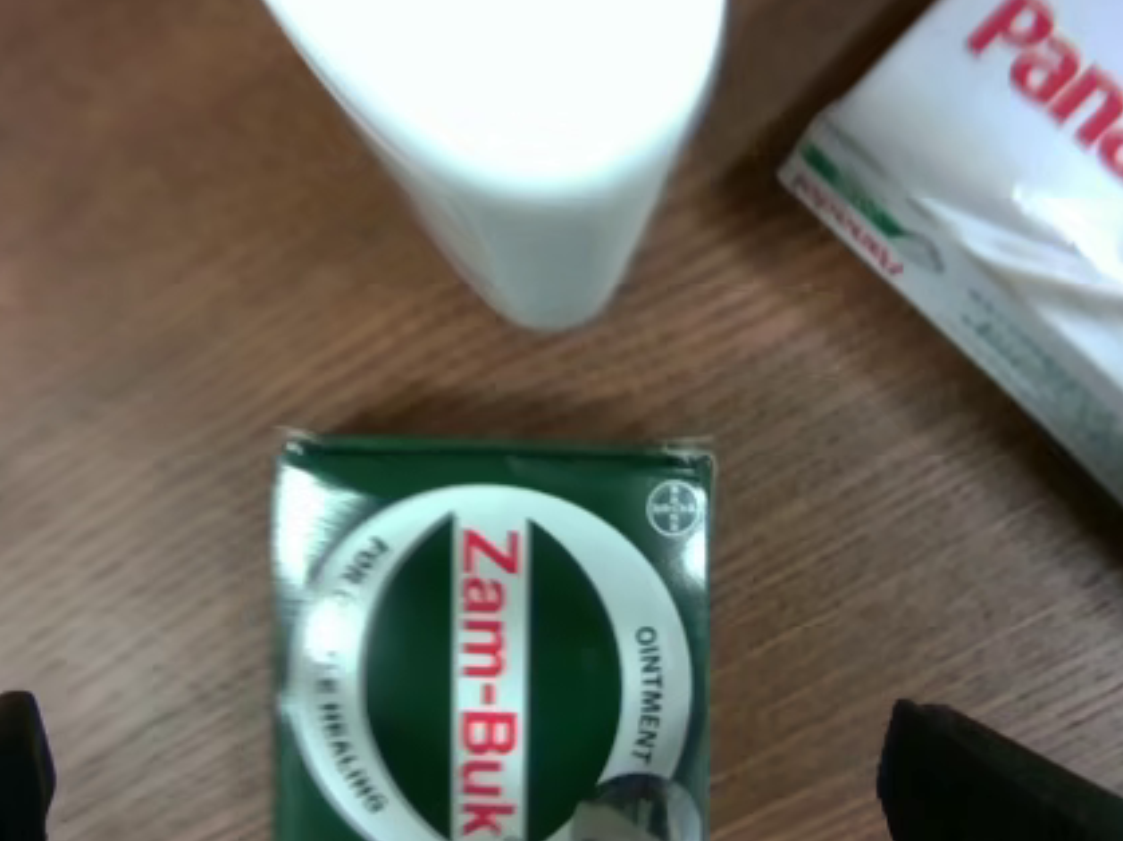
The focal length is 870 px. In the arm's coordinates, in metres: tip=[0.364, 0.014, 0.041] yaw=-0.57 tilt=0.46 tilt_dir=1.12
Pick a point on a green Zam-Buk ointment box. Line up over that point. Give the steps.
Green Zam-Buk ointment box: pixel (491, 598)
Spot straight below the gripper: (497, 681)
Error right in the image ≈ -0.001 m
Error up in the image ≈ 0.011 m
Image right, in the arm's axes = (cos(yaw), sin(yaw)) = (cos(-0.57), sin(-0.57)) = (0.842, -0.540)
Image up, in the arm's axes = (-sin(yaw), cos(yaw)) = (0.540, 0.842)
Move = error right × image right + error up × image up = -0.001 × (0.842, -0.540) + 0.011 × (0.540, 0.842) = (0.005, 0.010) m
Target = tip + move = (0.364, 0.014) + (0.005, 0.010) = (0.369, 0.024) m
Length of the move = √(0.005² + 0.010²) = 0.011 m
Lined up before moving (within 0.02 m)? 0.011 < 0.02, so yes
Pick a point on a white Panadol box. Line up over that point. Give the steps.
White Panadol box: pixel (1076, 167)
Spot straight below the gripper: (497, 681)
Error right in the image ≈ 0.075 m
Error up in the image ≈ 0.068 m
Image right, in the arm's axes = (cos(yaw), sin(yaw)) = (cos(-0.57), sin(-0.57)) = (0.842, -0.540)
Image up, in the arm's axes = (-sin(yaw), cos(yaw)) = (0.540, 0.842)
Move = error right × image right + error up × image up = 0.075 × (0.842, -0.540) + 0.068 × (0.540, 0.842) = (0.100, 0.017) m
Target = tip + move = (0.364, 0.014) + (0.100, 0.017) = (0.464, 0.031) m
Length of the move = √(0.100² + 0.017²) = 0.101 m
Lined up before moving (within 0.02 m)? 0.101 ≥ 0.02, so no
